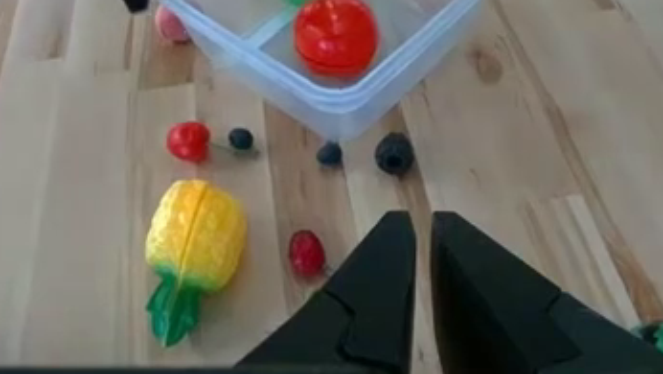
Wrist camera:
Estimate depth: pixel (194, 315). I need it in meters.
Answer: 0.321 meters
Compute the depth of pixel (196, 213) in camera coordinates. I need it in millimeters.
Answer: 317 millimeters
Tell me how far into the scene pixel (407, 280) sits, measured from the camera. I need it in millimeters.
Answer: 79 millimeters
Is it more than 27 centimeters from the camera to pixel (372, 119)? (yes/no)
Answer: Yes
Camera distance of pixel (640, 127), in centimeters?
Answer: 37.7 centimeters
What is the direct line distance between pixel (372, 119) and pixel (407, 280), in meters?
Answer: 0.304 meters
